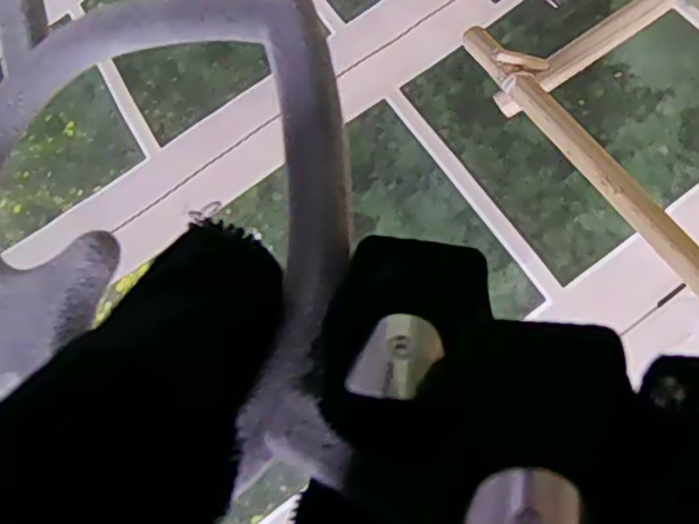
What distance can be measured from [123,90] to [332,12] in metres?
0.20

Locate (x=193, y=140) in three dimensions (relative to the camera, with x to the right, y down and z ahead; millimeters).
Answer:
(-124, -102, 617)

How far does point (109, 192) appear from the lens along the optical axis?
62.8cm

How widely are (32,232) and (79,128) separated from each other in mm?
98

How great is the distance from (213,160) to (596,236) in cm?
31.7

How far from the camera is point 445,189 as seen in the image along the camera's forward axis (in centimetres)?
50.0

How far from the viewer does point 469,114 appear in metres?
0.51

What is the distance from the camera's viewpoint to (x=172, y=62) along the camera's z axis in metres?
0.65

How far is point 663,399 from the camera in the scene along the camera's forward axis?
0.07 m

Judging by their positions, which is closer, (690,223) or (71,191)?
(690,223)

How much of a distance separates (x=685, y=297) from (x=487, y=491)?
413 millimetres

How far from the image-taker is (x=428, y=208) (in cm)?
50.2

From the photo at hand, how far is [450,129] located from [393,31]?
0.363 ft

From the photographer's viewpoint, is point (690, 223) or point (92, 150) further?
point (92, 150)

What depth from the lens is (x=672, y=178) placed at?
1.467 ft

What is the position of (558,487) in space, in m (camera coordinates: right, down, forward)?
(0.020, 0.021, 0.064)

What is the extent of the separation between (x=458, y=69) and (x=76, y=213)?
33.6 cm

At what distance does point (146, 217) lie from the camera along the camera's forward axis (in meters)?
0.61

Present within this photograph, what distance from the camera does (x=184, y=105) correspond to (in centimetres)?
63.1

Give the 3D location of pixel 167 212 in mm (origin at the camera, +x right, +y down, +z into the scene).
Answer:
(-141, -41, 603)
